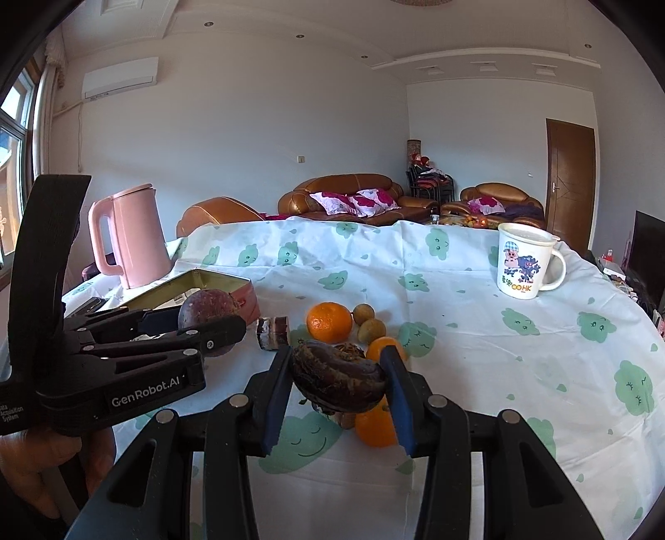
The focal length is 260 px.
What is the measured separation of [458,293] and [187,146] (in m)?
2.633

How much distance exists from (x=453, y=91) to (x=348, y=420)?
500.6 centimetres

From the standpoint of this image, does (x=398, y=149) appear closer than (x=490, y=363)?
No

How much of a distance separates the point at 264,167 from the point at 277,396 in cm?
293.0

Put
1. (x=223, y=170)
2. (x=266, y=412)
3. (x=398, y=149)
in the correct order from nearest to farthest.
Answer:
1. (x=266, y=412)
2. (x=223, y=170)
3. (x=398, y=149)

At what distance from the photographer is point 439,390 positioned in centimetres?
18.6

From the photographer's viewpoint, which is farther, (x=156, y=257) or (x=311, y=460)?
(x=156, y=257)

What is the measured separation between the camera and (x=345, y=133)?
10.312 feet

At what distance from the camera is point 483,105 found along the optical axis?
2.886 m

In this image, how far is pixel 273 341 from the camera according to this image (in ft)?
0.787

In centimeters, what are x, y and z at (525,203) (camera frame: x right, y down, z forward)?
(268.5, -117.5, 274.4)

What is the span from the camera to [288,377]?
97 mm

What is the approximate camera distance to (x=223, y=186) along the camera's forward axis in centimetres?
230.8

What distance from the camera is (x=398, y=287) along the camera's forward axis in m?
0.355

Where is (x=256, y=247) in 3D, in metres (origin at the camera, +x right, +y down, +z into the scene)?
(-0.166, -0.081, 0.515)

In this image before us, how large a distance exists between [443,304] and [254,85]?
10.124ft

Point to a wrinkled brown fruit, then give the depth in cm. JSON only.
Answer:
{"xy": [339, 376], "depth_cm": 9.0}

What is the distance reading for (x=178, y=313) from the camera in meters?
0.170
